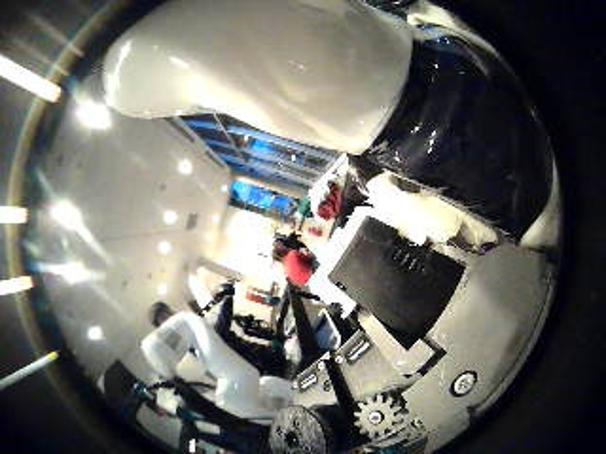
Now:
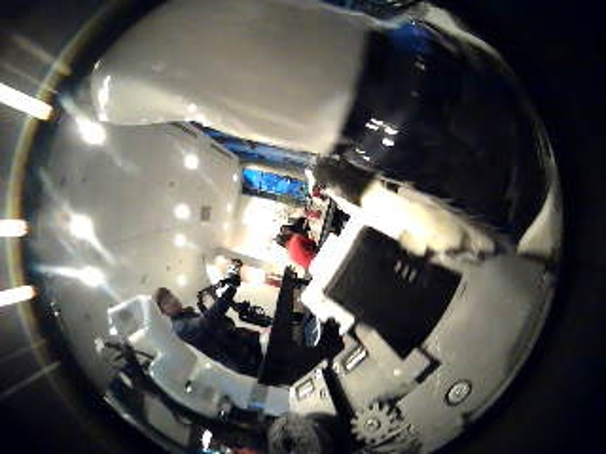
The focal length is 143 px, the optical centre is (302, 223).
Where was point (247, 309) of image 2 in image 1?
[250, 322]
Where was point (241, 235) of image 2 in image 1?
[225, 247]
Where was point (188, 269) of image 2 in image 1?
[170, 278]
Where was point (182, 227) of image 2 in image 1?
[168, 234]
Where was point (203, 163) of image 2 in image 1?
[195, 170]
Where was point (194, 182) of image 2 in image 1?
[184, 188]
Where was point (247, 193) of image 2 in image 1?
[234, 205]
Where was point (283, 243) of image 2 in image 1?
[278, 256]
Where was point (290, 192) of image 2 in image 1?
[278, 207]
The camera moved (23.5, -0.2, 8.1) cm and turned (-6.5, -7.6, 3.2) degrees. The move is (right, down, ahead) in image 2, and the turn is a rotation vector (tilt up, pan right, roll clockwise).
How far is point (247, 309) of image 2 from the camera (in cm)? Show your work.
In image 1: (250, 322)
Lens distortion: too large to triangulate
Estimated depth ≈ 102.8 cm
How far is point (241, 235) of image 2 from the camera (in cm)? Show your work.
In image 1: (225, 247)
Lens distortion: too large to triangulate
Estimated depth ≈ 616.6 cm
